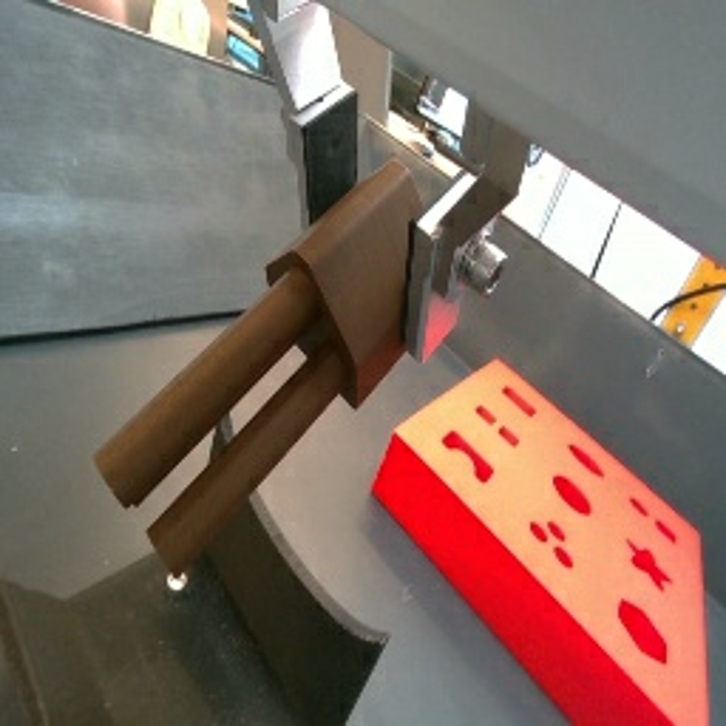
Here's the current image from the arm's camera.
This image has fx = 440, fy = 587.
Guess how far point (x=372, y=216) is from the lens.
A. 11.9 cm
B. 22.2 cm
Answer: A. 11.9 cm
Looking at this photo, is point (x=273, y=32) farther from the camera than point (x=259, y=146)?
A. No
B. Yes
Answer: A. No
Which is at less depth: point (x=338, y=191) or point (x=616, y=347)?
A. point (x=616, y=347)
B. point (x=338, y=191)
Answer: B. point (x=338, y=191)
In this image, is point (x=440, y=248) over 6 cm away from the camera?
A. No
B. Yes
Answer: B. Yes
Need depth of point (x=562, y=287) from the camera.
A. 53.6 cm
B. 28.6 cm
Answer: A. 53.6 cm
